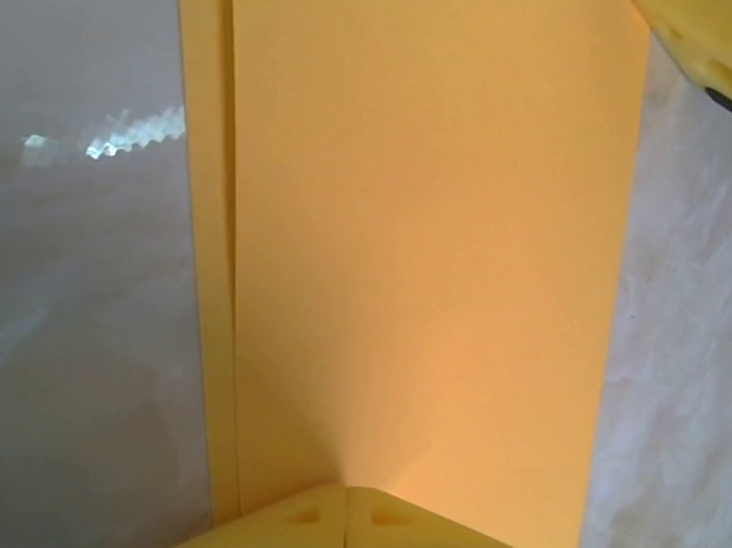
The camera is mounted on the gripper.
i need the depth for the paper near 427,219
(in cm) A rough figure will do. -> About 9 centimetres.
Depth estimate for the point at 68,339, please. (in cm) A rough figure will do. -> Around 6 centimetres.
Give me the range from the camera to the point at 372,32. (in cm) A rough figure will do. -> Somewhere near 8 centimetres.
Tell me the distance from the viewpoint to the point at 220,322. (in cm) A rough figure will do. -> Roughly 7 centimetres.
